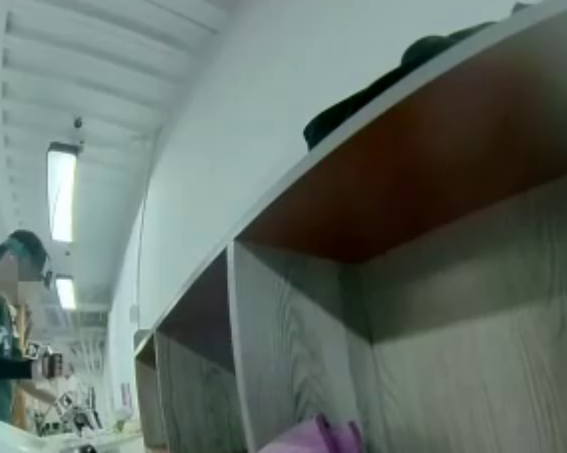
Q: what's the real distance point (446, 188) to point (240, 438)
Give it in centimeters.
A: 48.3cm
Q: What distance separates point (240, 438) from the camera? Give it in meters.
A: 0.437m
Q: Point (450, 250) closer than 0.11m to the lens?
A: no
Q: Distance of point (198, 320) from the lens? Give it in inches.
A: 17.3in
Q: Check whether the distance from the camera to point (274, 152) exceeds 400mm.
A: yes
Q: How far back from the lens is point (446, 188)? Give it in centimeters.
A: 18.8cm
